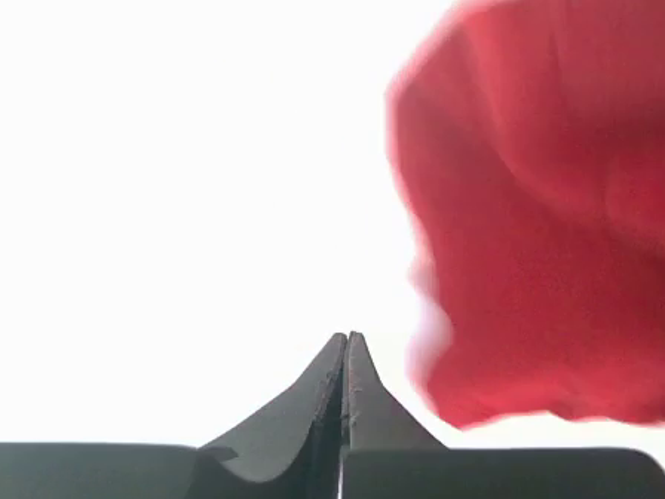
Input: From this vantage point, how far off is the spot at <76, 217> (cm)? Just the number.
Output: 27.3
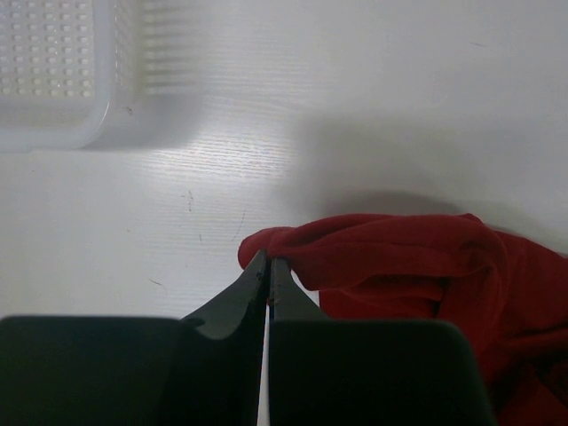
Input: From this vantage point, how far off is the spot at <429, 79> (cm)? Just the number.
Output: 30.8
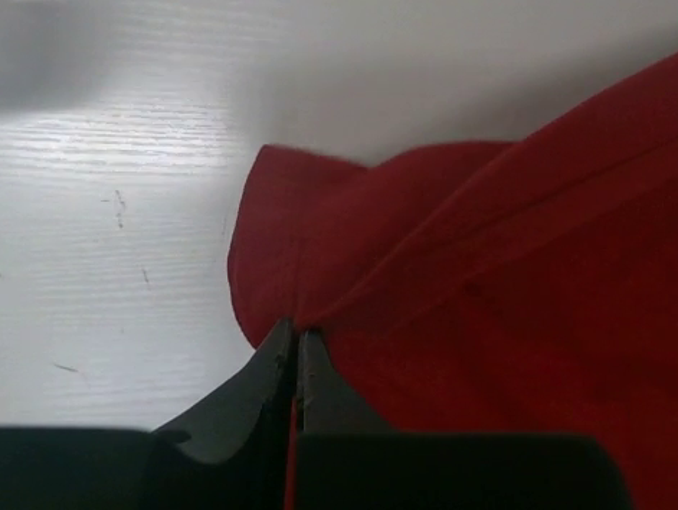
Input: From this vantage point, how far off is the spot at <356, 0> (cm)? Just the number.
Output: 28.2
